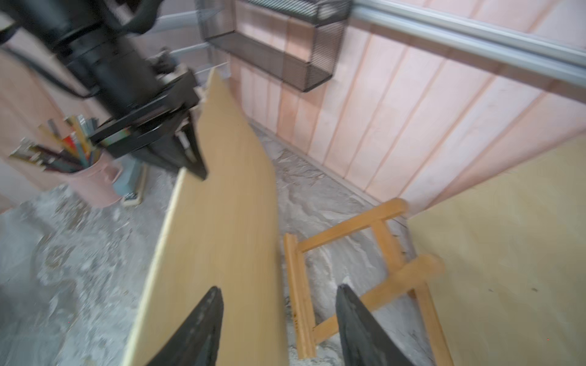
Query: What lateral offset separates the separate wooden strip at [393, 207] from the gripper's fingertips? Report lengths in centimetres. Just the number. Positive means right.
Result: 14.6
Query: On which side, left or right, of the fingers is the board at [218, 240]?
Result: left
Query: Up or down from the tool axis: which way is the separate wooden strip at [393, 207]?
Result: down
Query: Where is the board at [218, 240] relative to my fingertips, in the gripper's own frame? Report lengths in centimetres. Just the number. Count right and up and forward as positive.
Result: [-7.6, -8.1, 12.6]
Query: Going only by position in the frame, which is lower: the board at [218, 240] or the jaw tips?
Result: the jaw tips
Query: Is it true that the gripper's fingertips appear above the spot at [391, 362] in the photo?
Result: yes
